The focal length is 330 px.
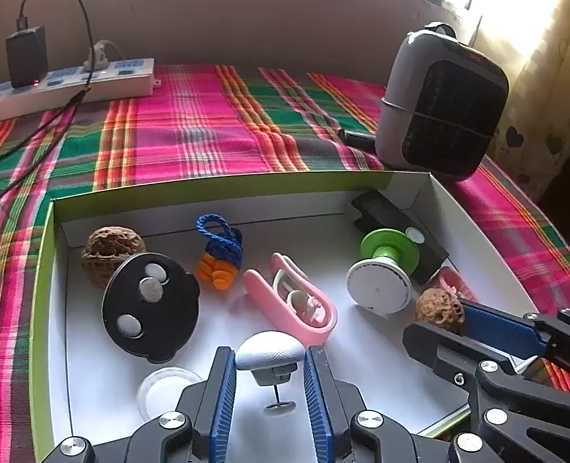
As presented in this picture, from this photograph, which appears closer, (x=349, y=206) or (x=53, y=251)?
(x=53, y=251)

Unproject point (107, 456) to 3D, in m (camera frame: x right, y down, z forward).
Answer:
(-0.043, 0.053, 0.058)

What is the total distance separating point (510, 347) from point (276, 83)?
1.297ft

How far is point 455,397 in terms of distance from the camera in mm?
138

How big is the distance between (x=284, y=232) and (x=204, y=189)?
2.13 inches

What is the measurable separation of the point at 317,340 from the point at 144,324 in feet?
0.235

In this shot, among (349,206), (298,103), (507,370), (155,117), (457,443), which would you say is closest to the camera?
(457,443)

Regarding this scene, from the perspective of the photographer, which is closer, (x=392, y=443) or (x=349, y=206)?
(x=392, y=443)

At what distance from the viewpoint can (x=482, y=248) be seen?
186 mm

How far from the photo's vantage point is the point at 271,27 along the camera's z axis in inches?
18.57

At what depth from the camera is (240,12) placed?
442 mm

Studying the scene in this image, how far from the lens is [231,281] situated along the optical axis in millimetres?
154

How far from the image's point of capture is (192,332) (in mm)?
131

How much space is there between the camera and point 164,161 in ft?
0.739

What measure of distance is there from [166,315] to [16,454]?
0.304 feet

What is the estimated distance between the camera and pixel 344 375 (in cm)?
13.8

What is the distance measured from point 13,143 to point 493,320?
38.3 cm

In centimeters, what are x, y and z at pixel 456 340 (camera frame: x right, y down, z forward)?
(7.1, 4.2, 11.7)

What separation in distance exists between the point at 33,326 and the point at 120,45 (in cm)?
48.9

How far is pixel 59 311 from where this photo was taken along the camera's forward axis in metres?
0.120

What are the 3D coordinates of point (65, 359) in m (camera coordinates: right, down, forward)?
(-0.095, 0.053, 0.112)

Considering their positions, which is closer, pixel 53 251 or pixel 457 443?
pixel 457 443

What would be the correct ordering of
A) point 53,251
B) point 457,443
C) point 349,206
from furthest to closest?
point 349,206 → point 53,251 → point 457,443
